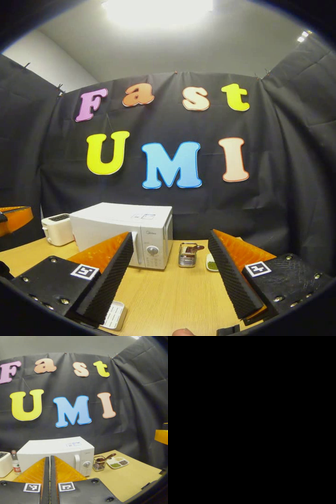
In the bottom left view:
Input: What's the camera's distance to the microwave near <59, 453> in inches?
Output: 18.1
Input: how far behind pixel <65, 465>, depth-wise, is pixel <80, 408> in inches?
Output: 31.9
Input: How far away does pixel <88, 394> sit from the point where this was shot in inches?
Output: 38.9
